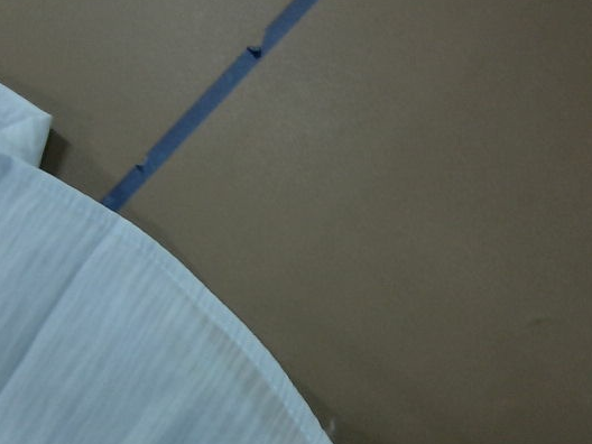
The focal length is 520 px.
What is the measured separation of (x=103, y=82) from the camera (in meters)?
0.254

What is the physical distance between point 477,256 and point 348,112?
0.080m

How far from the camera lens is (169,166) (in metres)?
0.231

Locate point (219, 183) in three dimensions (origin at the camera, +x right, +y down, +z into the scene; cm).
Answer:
(-3.3, -1.7, 22.3)

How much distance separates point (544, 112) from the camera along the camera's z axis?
0.202 m

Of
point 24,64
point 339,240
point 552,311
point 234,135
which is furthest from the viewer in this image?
point 24,64

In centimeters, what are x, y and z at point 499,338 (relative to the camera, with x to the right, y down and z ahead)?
(7.1, 4.1, 18.0)

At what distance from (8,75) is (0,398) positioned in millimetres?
160

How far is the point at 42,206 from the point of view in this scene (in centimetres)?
22.8

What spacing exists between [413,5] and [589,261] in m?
0.130

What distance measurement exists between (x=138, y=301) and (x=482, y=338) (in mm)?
133

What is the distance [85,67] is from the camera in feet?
0.850

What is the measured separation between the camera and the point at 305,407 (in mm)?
185

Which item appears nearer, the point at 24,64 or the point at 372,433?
the point at 372,433

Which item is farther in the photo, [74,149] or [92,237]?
[74,149]

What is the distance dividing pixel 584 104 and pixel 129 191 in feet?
0.625

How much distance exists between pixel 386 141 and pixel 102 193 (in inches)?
4.99

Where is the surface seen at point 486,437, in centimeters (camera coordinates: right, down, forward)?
(6.4, 7.2, 17.2)

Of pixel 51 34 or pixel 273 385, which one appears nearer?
pixel 273 385

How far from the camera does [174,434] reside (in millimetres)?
191

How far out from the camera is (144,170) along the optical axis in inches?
9.16

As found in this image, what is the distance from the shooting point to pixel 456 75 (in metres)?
0.214

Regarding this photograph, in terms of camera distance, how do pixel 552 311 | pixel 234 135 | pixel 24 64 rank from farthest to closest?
pixel 24 64
pixel 234 135
pixel 552 311
